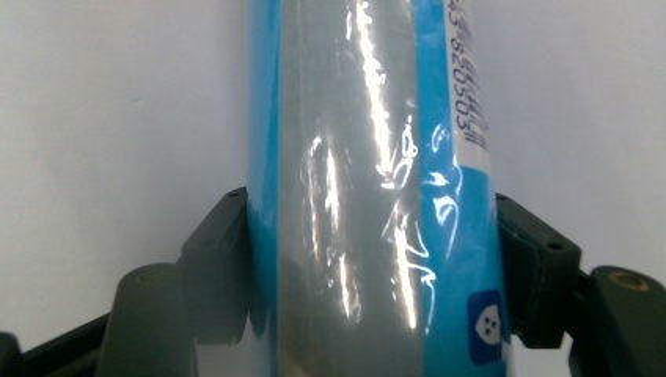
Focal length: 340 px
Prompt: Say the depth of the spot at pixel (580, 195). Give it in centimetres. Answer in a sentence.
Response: Measured from the camera, the spot at pixel (580, 195) is 14.5 centimetres away.

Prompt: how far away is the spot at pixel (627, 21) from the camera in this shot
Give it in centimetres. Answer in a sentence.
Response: Seen from the camera, the spot at pixel (627, 21) lies at a depth of 15.2 centimetres.

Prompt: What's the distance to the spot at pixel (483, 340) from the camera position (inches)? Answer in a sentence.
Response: Along the camera's viewing axis, the spot at pixel (483, 340) is 2.6 inches out.

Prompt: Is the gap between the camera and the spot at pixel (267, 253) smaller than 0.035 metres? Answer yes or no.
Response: No

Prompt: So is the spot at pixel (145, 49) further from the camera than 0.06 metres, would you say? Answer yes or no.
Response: Yes

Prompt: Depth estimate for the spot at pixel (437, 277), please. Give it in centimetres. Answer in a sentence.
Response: The camera sees the spot at pixel (437, 277) at a depth of 6.5 centimetres.

